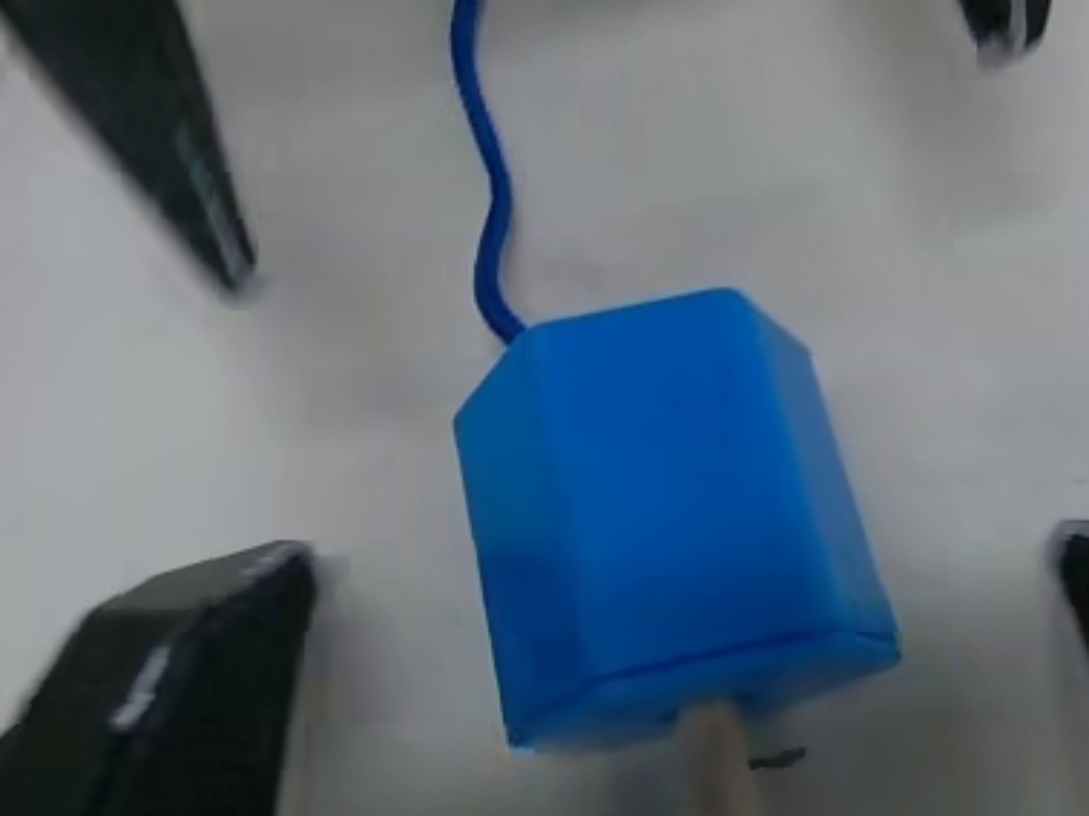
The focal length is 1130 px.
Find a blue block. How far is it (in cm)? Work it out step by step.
Position in the image: (668, 521)
Endpoints: (627, 310), (705, 698)
Size in the image = √((705 - 627)² + (698 - 310)²) = 396 px
Physical size ≈ 3.2 cm
Distance from the camera = focal length · physical size / size in the image = 1130 · 3.2 / 396 = 9.1 cm
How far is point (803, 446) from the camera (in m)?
0.089
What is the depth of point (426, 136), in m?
0.122
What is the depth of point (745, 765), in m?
0.095
